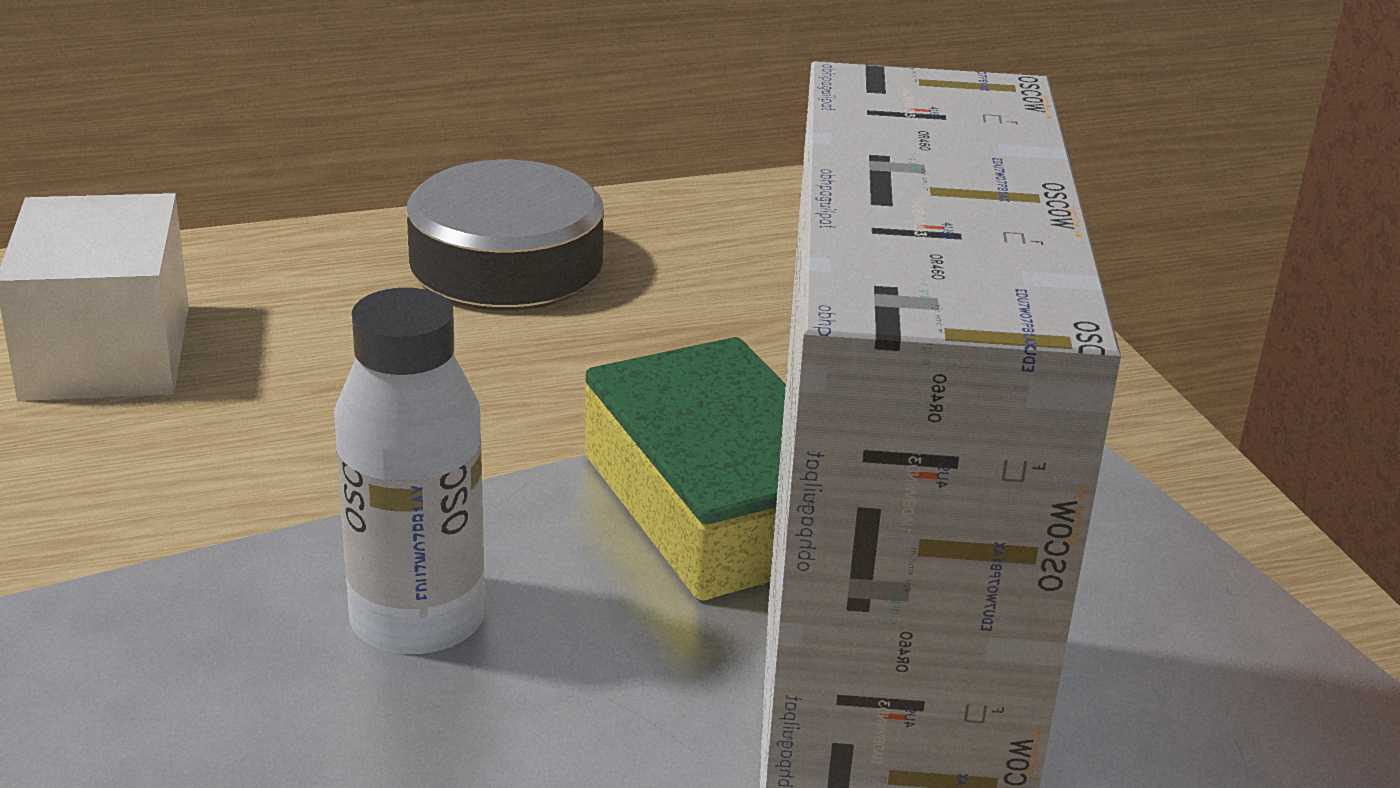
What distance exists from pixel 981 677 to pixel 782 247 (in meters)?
0.44

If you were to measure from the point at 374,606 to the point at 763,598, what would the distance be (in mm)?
130

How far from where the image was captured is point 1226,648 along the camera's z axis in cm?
60.8

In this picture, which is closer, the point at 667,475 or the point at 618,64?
the point at 667,475

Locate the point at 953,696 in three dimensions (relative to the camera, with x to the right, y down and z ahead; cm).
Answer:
(5.9, 7.1, 43.0)

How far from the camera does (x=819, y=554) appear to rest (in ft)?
1.35

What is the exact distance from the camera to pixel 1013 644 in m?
0.42

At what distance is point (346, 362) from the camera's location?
74.1 centimetres

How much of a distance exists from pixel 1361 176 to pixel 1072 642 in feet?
1.64

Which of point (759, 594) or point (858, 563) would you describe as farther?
point (759, 594)

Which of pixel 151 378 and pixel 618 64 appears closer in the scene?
pixel 151 378

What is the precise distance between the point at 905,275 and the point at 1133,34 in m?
3.33

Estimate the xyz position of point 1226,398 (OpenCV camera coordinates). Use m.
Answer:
(0.693, 0.006, 2.421)

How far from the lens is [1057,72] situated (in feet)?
11.10

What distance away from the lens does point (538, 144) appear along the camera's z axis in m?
3.01

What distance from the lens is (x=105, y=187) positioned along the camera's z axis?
2810 millimetres

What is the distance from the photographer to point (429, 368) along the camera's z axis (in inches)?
21.42
